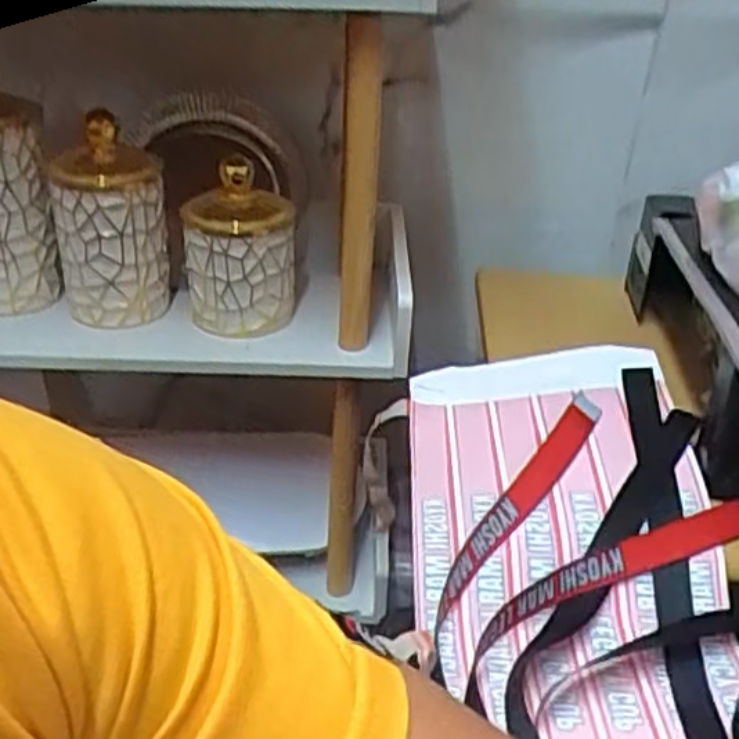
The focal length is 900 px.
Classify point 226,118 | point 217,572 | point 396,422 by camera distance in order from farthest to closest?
point 226,118 → point 396,422 → point 217,572

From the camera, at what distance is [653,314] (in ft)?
2.956

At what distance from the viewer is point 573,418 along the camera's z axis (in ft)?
2.342

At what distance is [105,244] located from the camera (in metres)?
0.863

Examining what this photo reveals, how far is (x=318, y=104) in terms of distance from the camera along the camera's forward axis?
110.7 centimetres

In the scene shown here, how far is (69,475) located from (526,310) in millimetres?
860

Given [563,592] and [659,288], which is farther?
[659,288]

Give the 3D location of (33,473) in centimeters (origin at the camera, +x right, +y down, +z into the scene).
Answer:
(-8.8, 2.7, 23.3)

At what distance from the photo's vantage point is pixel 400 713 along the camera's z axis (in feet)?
0.897

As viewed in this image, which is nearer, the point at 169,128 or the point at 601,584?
the point at 601,584

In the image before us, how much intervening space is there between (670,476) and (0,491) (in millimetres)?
545

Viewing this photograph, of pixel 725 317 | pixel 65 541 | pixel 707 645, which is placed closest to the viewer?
pixel 65 541

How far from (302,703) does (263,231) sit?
651 mm

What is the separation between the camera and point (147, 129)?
3.779 ft

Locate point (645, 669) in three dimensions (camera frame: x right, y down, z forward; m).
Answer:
(0.171, 0.186, 0.559)

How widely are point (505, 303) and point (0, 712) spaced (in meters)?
0.895

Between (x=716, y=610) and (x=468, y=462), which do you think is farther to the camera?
(x=468, y=462)

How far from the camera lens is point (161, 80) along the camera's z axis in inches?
44.53

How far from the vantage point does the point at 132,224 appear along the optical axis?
86.5 cm

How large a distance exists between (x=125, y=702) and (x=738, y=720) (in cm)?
42.4

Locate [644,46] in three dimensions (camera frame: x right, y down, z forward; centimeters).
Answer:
(34.5, -40.6, 113.6)

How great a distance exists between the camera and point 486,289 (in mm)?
1062

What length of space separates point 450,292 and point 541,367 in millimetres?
539
